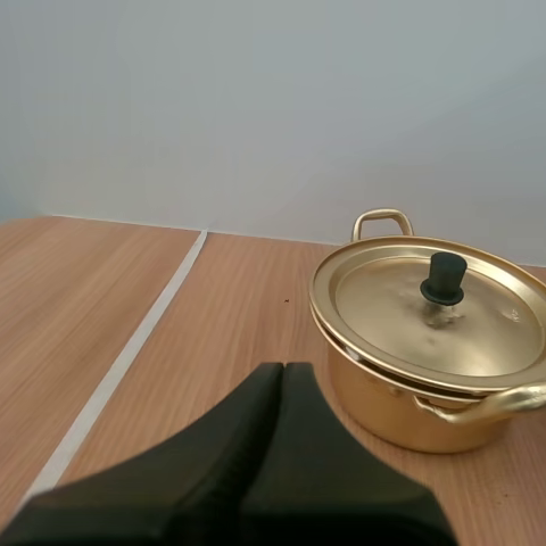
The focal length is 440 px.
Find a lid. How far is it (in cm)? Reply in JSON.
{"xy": [460, 321], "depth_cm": 26.4}
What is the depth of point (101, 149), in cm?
45.2
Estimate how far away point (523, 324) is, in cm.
27.6
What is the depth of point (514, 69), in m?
0.392
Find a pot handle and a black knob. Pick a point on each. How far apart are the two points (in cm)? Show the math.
Pot handle: at (379, 213), depth ≈ 35.8 cm
Black knob: at (440, 289), depth ≈ 27.5 cm
Difference in the image plane ≈ 6.5 cm
Depth difference = 35.8 − 27.5 = 8.3 cm
Distance = √(difference in the image plane² + depth difference²) = √(6.5² + 8.3²) = 10.5 cm
